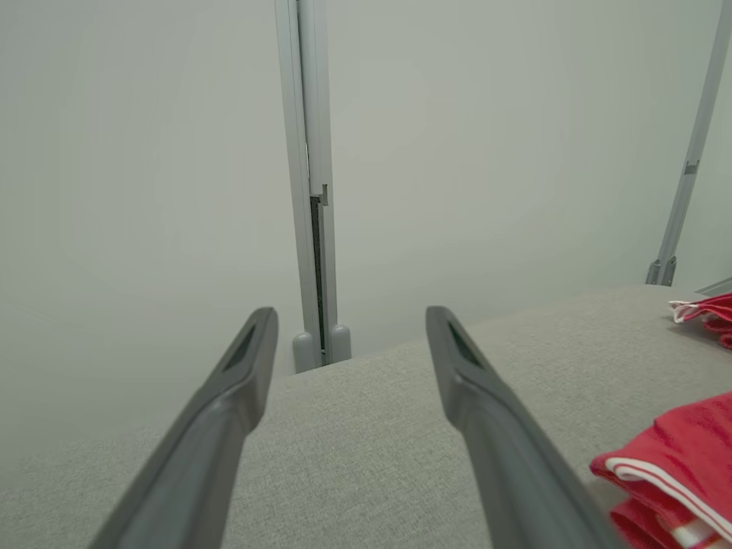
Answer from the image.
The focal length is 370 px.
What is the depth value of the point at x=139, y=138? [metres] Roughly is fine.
It's 0.50 m away.
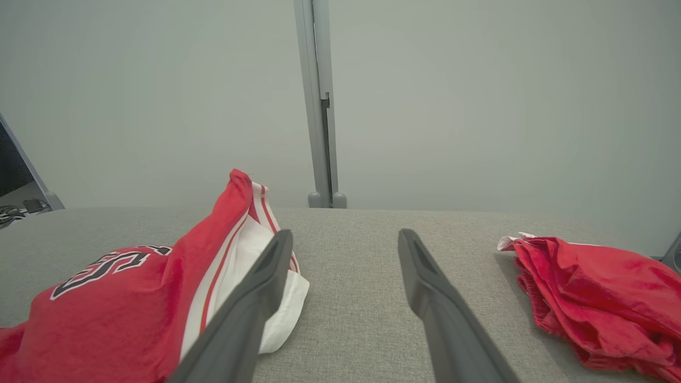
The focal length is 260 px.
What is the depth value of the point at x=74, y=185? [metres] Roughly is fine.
It's 0.87 m away.
